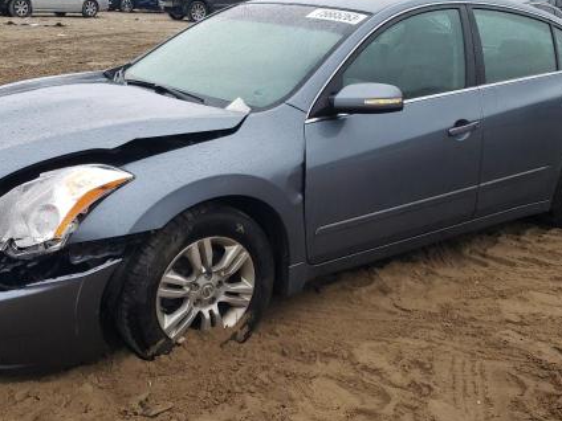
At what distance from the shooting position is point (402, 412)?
287 cm

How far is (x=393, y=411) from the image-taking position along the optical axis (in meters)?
2.87

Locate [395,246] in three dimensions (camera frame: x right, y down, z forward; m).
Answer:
(0.59, 0.19, 3.77)

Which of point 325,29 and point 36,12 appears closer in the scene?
point 325,29

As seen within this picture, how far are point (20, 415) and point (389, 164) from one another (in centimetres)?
197

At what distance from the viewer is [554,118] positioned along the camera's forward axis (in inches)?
173

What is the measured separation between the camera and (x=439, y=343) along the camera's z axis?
3.39 meters

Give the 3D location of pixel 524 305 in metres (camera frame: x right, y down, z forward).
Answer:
(1.27, 0.49, 3.81)

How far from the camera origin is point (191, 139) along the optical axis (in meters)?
3.02

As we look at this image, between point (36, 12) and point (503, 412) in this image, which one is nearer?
point (503, 412)

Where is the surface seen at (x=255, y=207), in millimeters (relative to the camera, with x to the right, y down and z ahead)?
(-113, -15, 3161)

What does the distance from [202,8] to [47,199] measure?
2172cm

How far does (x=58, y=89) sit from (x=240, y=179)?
130cm

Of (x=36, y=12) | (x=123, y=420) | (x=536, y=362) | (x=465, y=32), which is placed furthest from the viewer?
(x=36, y=12)

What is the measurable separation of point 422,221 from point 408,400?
1149mm

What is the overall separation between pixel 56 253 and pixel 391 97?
162 cm

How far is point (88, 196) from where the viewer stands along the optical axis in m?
2.70

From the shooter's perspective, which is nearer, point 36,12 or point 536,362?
point 536,362

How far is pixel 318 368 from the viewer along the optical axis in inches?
123

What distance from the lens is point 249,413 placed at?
110 inches

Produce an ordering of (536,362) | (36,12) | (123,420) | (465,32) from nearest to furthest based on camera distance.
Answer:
1. (123,420)
2. (536,362)
3. (465,32)
4. (36,12)

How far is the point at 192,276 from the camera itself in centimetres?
299

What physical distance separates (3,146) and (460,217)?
242 centimetres
